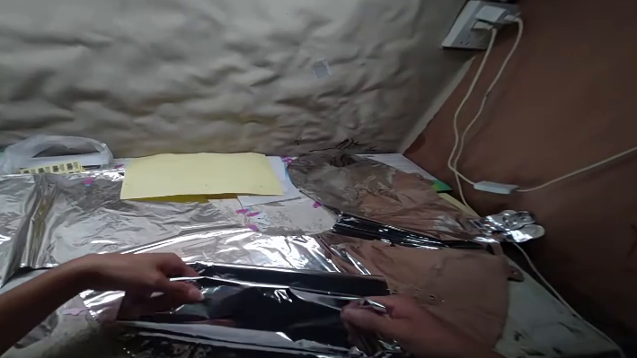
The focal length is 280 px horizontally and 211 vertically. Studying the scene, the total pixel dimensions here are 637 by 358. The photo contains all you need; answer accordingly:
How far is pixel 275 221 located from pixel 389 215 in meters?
0.238

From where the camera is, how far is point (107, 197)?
17.46 inches

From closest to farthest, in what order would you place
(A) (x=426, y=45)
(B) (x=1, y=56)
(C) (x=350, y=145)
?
(B) (x=1, y=56)
(A) (x=426, y=45)
(C) (x=350, y=145)

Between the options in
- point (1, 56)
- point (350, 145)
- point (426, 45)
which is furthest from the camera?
point (350, 145)

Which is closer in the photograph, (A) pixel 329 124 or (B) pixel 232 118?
(B) pixel 232 118

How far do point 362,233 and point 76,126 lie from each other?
628mm

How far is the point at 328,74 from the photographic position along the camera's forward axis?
606 mm

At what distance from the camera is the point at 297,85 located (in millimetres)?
599

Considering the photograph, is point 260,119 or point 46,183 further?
point 260,119

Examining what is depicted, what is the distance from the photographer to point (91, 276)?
0.709 ft

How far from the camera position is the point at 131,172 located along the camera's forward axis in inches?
19.62

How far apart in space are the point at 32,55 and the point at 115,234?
0.416m

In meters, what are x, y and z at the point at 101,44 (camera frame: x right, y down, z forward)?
(-0.343, -0.295, 0.392)

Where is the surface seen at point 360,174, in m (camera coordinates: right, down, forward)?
(0.097, -0.015, 0.787)

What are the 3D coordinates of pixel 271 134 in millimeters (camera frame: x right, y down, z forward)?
(-111, -142, 676)

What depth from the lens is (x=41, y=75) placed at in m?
0.381

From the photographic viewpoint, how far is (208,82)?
1.697ft

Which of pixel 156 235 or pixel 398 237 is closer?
pixel 156 235

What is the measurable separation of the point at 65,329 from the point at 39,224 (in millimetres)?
224

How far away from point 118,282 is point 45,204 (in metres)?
0.314

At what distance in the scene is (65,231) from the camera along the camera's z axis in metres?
0.346

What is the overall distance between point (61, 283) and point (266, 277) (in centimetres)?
25.1

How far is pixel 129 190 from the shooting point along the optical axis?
46.2 cm
